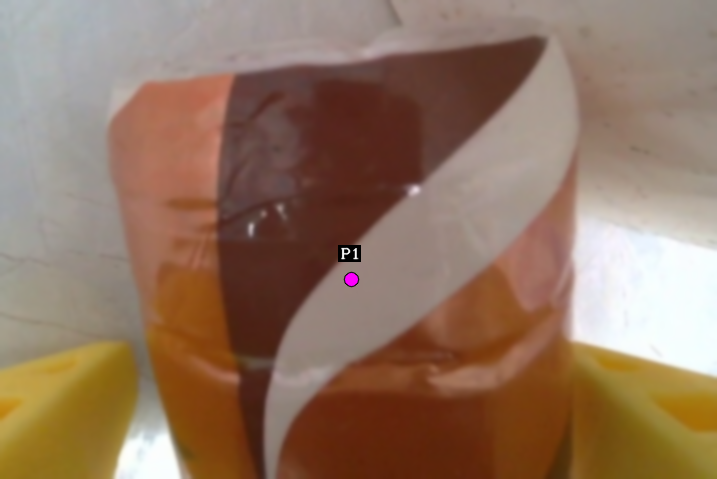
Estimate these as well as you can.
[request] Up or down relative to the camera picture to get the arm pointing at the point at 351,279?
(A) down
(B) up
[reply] B
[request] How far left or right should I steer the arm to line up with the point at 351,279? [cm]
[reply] right 0.1 cm
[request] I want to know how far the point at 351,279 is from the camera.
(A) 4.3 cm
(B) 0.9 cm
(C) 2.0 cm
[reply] A
